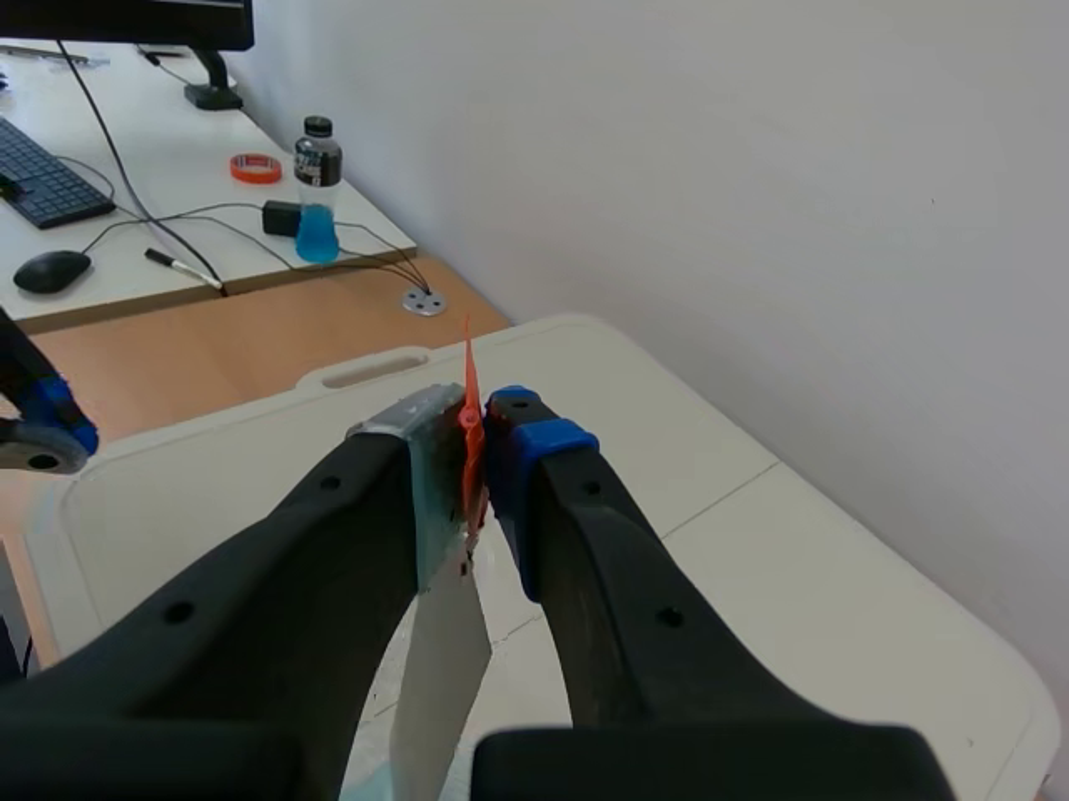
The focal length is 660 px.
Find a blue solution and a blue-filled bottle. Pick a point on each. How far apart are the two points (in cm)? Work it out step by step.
Blue solution: at (318, 237), depth ≈ 107.2 cm
Blue-filled bottle: at (318, 166), depth ≈ 97.3 cm
Difference across the image ≈ 9.0 cm
Depth difference = 107.2 - 97.3 = 9.9 cm
Straight-line distance = sqrt(difference across the image^2 + depth difference^2) = sqrt(9.0^2 + 9.9^2) = 13.4 cm
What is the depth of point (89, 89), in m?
1.377
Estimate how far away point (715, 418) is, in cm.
64.9
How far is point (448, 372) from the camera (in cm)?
60.7
